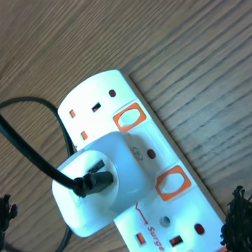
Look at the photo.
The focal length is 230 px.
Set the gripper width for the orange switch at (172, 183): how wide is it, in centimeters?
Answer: 2.1 cm
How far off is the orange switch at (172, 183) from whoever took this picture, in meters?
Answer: 0.150 m
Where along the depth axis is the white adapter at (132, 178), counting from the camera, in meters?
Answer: 0.128 m
